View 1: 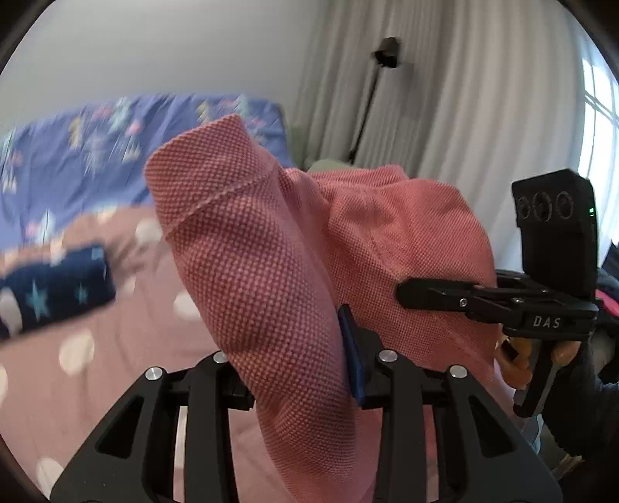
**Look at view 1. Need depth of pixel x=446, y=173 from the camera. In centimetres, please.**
95.3 cm

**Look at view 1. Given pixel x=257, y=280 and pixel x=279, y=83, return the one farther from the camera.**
Pixel x=279, y=83

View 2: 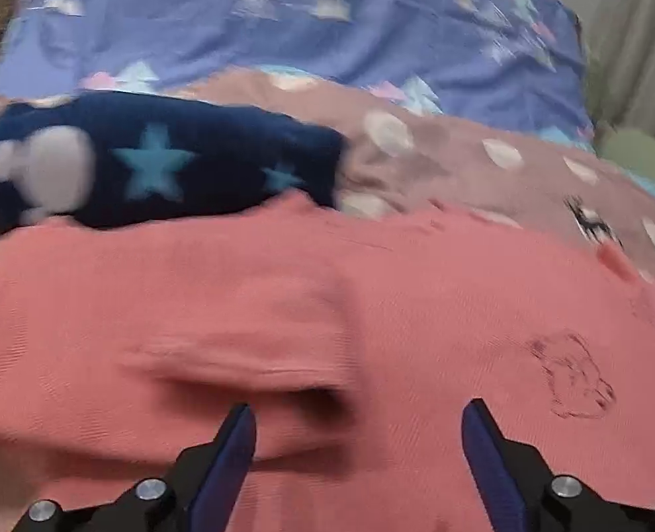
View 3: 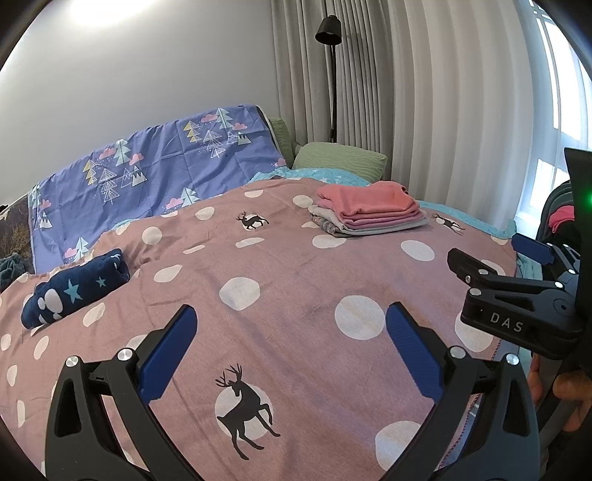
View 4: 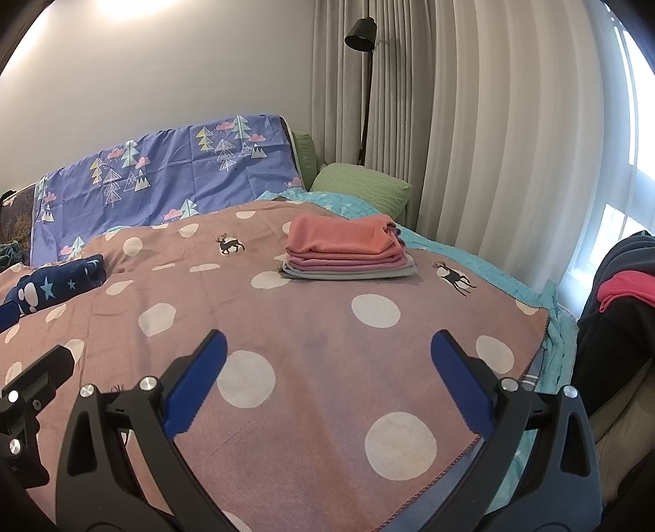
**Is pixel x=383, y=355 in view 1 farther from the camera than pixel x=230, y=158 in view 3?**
No

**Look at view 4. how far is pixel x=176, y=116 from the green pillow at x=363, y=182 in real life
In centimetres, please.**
105.5 cm

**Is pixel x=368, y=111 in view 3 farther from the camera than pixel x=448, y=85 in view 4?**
Yes

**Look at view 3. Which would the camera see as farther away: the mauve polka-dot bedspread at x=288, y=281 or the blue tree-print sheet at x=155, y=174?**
The blue tree-print sheet

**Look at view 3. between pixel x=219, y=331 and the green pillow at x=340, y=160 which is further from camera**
The green pillow at x=340, y=160

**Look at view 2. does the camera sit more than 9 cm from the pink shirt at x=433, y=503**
Yes

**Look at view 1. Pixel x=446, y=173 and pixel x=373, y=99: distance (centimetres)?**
54.9 cm

